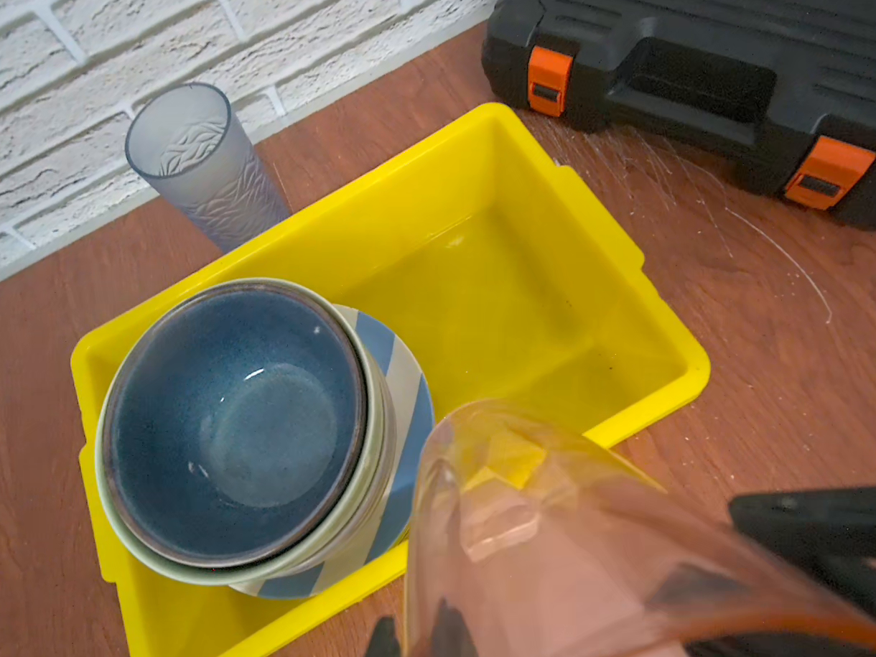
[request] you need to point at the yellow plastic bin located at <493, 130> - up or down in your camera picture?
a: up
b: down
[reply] a
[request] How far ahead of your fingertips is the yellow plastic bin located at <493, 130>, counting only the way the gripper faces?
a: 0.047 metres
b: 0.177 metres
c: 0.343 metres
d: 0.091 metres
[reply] c
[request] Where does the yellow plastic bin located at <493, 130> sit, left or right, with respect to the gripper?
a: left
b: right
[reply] b
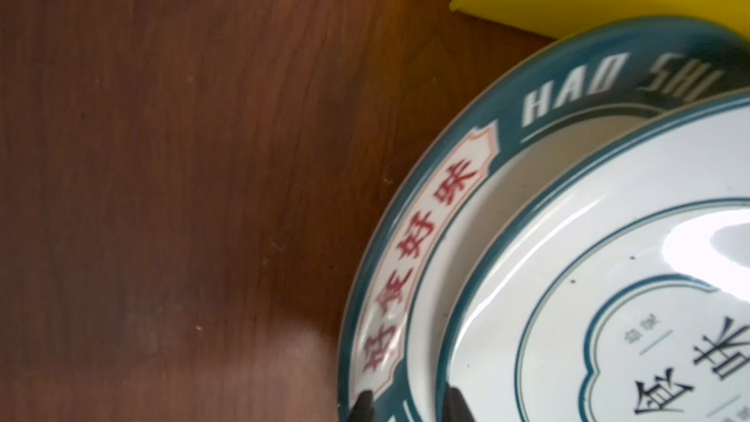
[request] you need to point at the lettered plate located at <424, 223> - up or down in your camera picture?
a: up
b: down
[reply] a
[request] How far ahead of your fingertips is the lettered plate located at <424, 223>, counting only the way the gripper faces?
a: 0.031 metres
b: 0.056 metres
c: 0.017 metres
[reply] a
